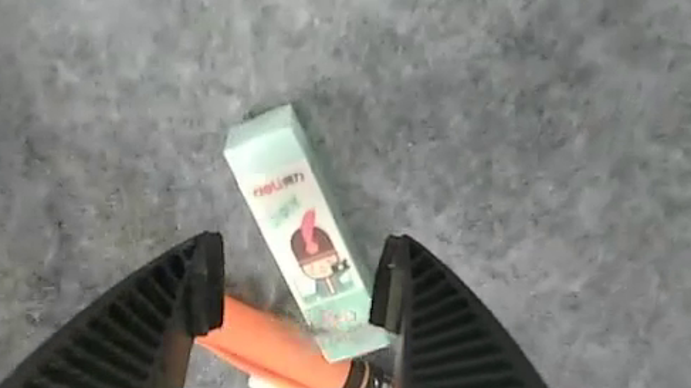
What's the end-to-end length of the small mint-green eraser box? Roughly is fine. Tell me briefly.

Estimated 6 cm.

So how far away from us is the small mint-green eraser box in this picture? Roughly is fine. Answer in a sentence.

It's 13 cm away.

